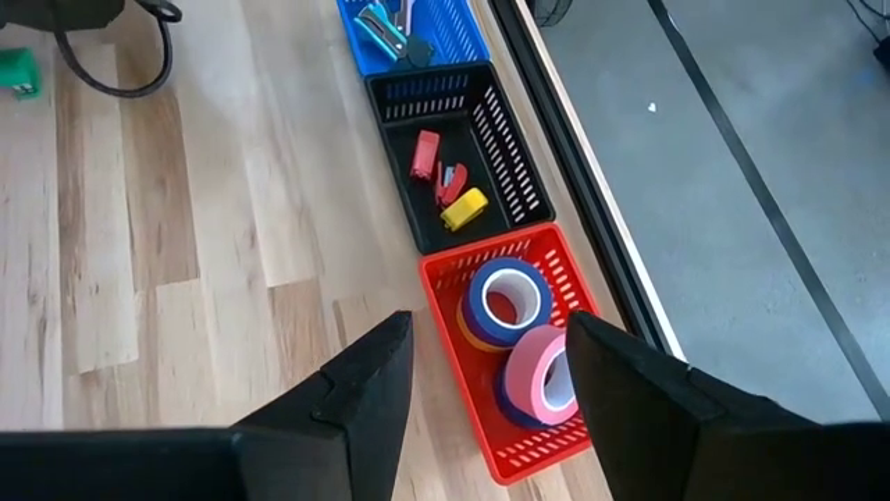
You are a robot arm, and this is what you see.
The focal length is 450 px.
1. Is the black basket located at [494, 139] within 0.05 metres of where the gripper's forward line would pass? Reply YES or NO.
YES
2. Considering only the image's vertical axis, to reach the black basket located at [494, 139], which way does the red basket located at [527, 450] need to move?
up
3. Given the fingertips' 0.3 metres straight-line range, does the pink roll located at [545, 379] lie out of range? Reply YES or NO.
NO
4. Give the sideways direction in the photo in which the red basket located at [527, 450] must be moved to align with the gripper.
left
